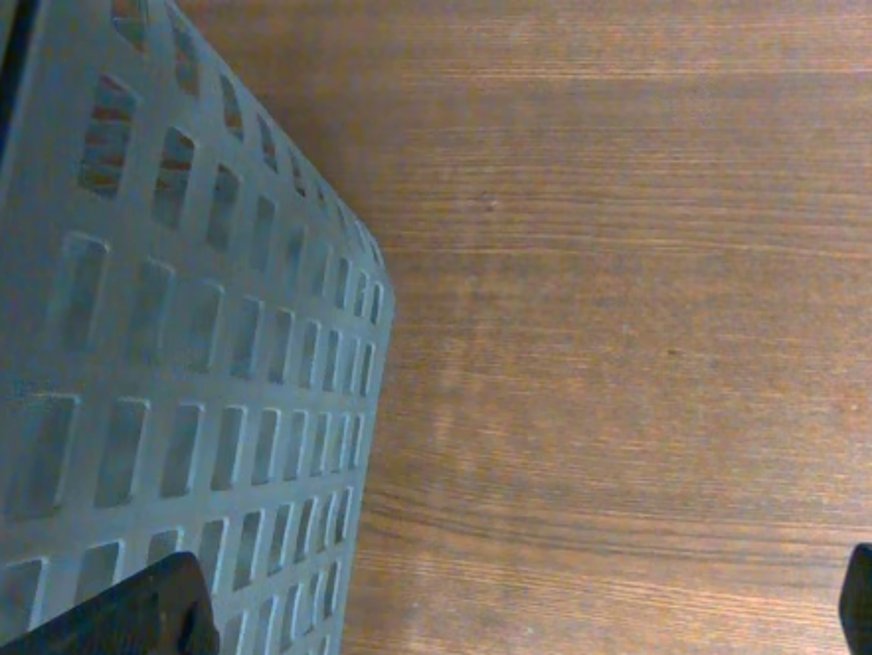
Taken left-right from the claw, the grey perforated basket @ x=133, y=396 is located 10.1 centimetres to the left.
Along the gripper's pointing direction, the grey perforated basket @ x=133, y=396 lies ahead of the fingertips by 7.2 centimetres.
